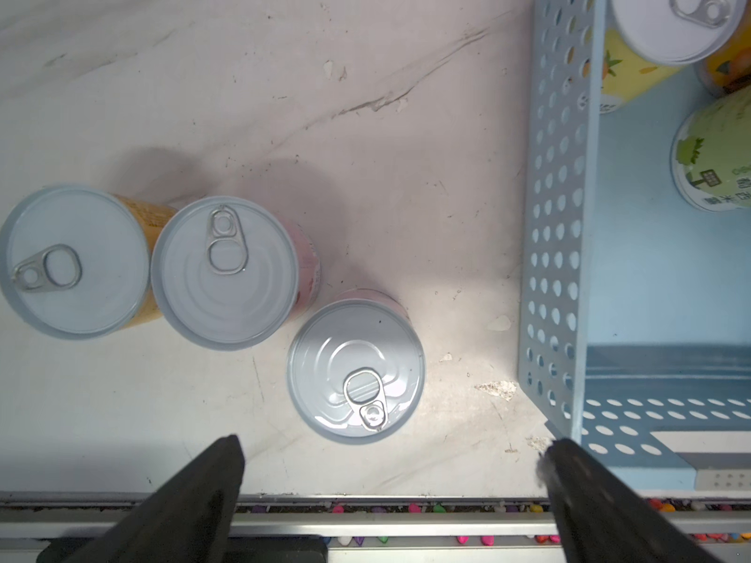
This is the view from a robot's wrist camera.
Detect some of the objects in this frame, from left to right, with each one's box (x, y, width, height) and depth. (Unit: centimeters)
- silver tin can: [152, 196, 168, 154], 16.4 cm
- silver tin can: [287, 289, 139, 155], 17.1 cm
- yellow tin can: [600, 0, 146, 113], 16.6 cm

